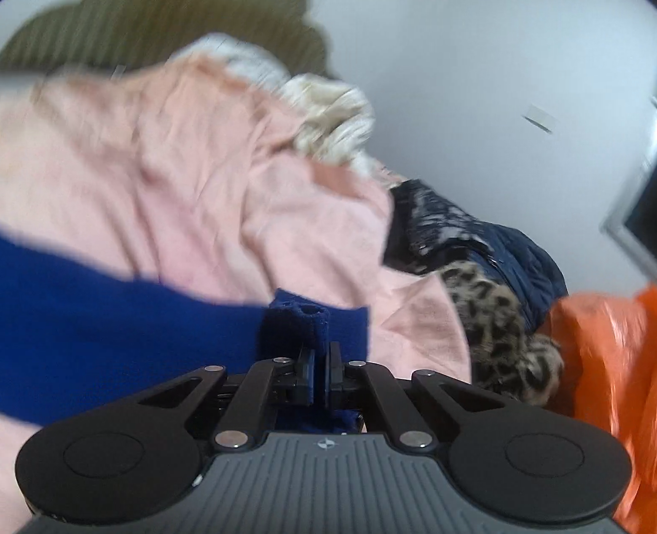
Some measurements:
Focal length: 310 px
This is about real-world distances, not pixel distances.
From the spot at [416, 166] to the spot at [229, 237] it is 67.8 inches.
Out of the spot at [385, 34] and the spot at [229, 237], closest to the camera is the spot at [229, 237].
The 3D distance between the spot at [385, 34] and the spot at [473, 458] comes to 89.8 inches.
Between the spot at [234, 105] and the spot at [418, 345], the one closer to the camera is the spot at [418, 345].
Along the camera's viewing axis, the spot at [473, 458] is 1.9 inches out.
